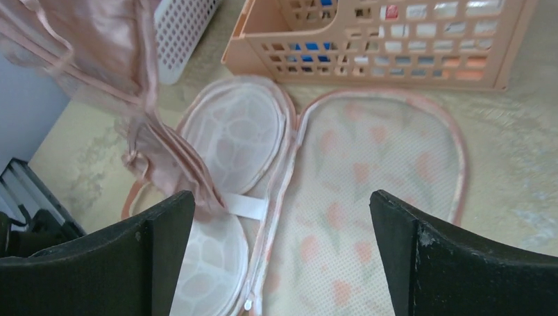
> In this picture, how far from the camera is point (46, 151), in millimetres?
approx. 591 mm
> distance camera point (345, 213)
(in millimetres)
approx. 305 mm
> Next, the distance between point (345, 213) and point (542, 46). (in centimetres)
approx. 24.9 cm
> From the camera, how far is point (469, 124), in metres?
approx. 0.285 m
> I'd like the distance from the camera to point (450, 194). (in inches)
approx. 10.6 in
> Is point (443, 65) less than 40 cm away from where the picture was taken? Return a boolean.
true
